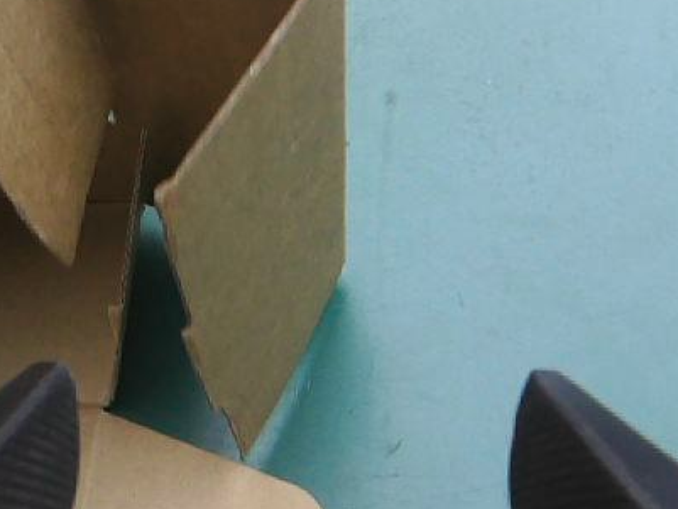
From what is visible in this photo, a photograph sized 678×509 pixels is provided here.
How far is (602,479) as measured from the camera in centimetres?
9.5

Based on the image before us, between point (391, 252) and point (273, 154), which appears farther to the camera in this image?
point (391, 252)

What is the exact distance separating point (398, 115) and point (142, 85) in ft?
0.495

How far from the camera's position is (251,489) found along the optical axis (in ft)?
1.126

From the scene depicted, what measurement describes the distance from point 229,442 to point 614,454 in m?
0.273

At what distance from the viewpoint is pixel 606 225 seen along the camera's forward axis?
399mm

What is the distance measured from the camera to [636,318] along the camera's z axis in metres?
0.376

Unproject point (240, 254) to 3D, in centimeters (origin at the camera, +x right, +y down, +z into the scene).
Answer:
(-3.0, 0.0, 25.6)

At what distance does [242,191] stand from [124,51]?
117 millimetres

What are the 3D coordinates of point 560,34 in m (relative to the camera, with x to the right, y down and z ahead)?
(0.120, -0.120, 0.460)

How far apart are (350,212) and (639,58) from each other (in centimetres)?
17.9

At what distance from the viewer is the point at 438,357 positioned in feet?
1.210

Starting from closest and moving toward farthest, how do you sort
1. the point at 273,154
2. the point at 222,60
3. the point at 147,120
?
the point at 273,154
the point at 222,60
the point at 147,120

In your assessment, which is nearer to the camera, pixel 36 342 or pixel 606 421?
pixel 606 421

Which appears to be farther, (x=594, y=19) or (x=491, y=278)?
(x=594, y=19)

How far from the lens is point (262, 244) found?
0.272m

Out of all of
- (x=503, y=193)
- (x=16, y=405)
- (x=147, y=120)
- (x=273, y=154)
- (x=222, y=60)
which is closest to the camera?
(x=16, y=405)

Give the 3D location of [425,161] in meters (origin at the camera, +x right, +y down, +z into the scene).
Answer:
(0.043, -0.047, 0.421)

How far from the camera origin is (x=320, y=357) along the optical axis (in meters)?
0.370

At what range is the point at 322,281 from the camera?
1.186 ft

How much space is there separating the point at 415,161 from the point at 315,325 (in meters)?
0.104

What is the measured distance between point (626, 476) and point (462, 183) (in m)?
0.327

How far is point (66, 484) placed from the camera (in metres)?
0.116
